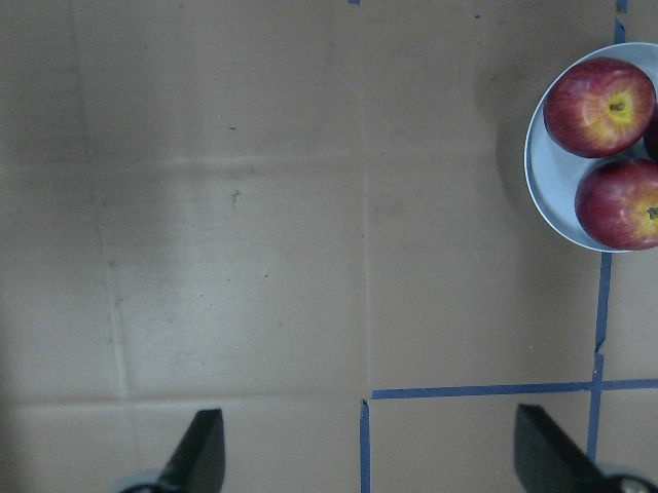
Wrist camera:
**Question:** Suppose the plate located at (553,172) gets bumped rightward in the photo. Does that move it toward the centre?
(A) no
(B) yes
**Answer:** (A)

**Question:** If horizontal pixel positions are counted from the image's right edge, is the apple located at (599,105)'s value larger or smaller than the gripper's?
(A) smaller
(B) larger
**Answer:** (A)

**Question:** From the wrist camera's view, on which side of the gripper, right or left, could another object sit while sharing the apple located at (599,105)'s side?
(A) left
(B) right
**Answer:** (B)

